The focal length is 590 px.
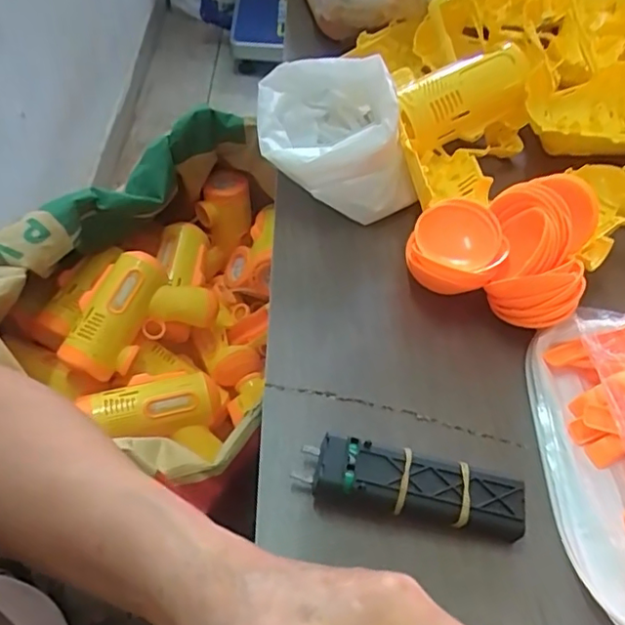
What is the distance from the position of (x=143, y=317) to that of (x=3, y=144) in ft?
1.977

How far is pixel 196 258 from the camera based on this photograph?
2.244ft

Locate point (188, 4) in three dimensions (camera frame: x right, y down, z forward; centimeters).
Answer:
(-40.7, -101.6, 193.8)

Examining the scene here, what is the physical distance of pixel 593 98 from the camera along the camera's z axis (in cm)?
47.9

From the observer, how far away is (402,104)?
1.467ft

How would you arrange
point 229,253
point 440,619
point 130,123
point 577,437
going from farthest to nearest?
point 130,123 > point 229,253 > point 577,437 > point 440,619

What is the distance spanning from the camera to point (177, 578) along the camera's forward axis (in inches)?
7.97

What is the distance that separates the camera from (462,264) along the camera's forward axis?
376 mm

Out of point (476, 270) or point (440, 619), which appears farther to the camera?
point (476, 270)

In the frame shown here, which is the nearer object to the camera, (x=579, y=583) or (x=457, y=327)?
(x=579, y=583)

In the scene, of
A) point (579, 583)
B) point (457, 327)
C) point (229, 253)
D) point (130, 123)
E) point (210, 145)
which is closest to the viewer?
point (579, 583)

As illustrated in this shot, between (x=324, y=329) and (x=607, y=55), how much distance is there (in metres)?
0.362

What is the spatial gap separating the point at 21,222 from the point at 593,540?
1.798 feet

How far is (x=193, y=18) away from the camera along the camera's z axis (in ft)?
6.358

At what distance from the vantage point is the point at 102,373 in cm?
59.8

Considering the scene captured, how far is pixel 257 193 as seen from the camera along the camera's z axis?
72.6 centimetres

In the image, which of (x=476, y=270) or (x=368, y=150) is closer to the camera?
(x=476, y=270)

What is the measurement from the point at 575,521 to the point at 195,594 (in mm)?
222

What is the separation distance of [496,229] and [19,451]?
12.28 inches

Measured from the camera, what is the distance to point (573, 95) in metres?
0.482

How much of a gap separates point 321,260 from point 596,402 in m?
0.199

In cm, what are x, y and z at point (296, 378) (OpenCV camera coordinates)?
(-1.0, 4.0, 36.0)

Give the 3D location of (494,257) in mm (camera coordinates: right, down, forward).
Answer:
(119, -36, 385)
